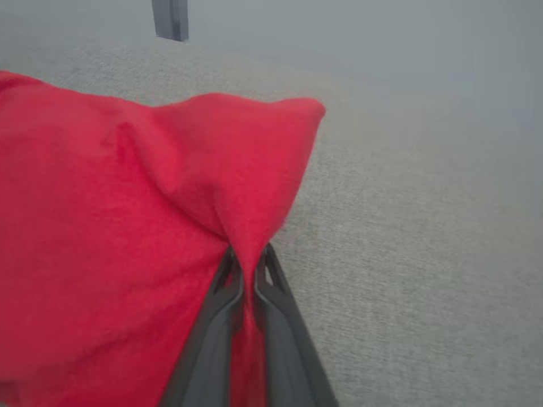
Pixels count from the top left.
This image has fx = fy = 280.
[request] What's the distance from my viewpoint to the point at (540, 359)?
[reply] About 0.159 m.
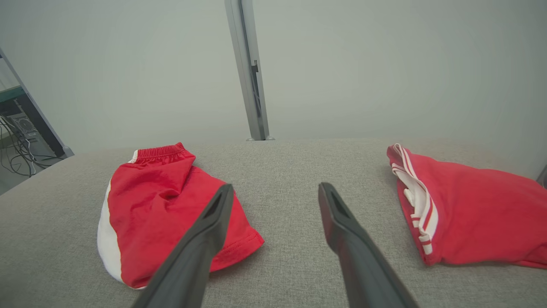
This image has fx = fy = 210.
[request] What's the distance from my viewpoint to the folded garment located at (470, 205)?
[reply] About 0.227 m.
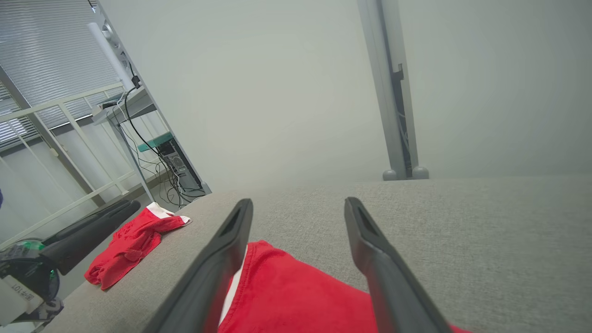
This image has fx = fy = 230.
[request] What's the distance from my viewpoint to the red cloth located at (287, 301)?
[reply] About 0.171 m.
